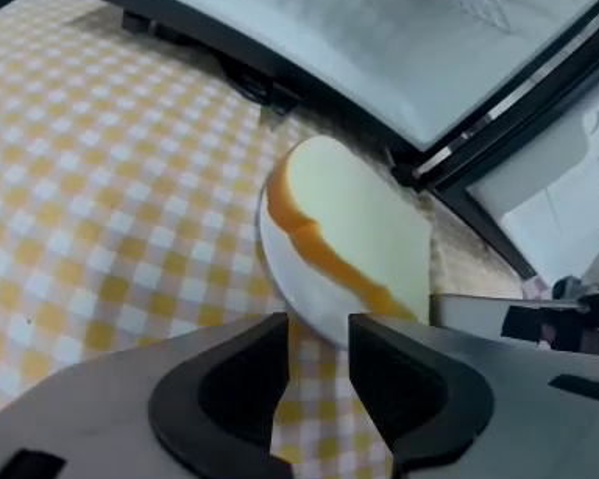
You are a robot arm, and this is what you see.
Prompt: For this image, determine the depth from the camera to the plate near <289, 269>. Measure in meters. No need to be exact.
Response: It's 0.13 meters away.

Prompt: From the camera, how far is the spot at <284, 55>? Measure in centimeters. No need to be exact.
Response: The depth is 16 centimeters.

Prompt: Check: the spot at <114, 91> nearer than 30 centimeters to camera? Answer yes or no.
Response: yes

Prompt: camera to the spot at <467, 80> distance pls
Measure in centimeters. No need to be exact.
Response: Maybe 19 centimeters.

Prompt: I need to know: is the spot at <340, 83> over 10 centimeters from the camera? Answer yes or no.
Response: yes

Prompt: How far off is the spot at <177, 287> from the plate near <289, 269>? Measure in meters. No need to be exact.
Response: I'd say 0.06 meters.

